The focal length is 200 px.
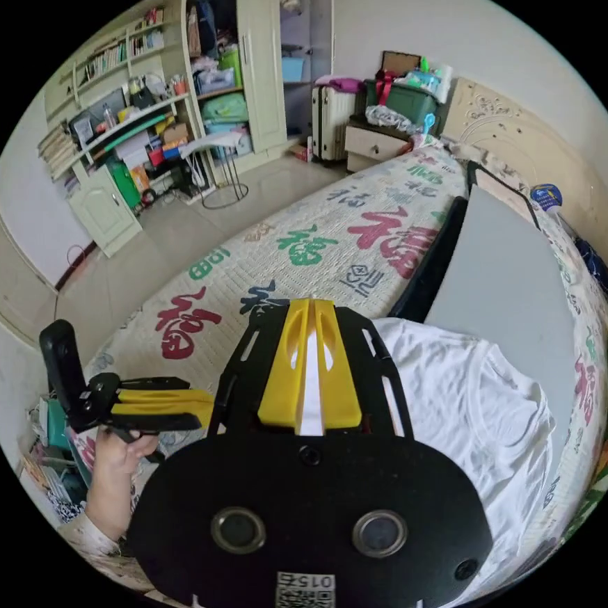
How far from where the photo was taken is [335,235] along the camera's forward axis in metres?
0.664

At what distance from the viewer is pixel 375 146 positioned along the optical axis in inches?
69.29

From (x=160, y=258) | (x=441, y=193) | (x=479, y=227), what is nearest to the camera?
(x=479, y=227)

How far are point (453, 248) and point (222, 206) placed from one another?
2.613 meters

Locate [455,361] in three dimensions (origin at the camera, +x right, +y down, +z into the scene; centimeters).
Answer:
(35.1, 13.3, 36.6)

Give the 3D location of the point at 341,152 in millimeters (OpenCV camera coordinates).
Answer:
(571, -2395, 2543)

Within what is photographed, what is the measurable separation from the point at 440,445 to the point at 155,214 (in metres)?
3.887

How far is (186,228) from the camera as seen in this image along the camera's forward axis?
2166mm

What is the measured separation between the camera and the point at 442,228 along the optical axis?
2.128ft

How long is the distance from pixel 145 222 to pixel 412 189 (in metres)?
3.569

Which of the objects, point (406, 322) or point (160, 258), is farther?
point (160, 258)

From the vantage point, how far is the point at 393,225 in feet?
2.277

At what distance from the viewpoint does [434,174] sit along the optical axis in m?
1.042

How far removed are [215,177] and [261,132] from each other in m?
1.142

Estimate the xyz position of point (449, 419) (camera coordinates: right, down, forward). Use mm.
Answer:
(305, 245, 305)

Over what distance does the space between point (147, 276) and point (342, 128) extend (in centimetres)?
320.8

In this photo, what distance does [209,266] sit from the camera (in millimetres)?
605

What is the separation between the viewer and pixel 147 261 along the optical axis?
1949 mm

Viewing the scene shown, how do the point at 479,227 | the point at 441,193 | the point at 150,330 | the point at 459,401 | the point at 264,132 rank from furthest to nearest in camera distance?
the point at 264,132, the point at 441,193, the point at 479,227, the point at 150,330, the point at 459,401

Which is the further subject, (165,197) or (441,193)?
(165,197)

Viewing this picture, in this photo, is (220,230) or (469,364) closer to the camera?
(469,364)

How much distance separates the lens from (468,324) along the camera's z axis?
423 mm

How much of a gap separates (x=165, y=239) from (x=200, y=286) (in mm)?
2261
